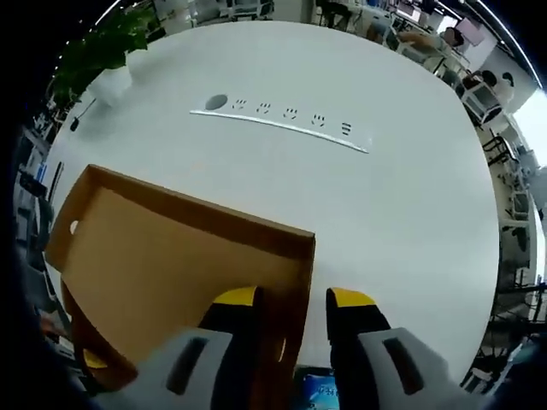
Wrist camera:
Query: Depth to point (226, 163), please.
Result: 0.212 m
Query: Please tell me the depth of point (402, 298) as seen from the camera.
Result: 0.174 m
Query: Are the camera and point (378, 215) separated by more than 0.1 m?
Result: yes
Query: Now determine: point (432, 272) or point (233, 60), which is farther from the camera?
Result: point (233, 60)
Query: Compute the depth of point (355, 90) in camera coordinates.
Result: 0.270 m
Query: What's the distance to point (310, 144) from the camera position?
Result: 0.225 m
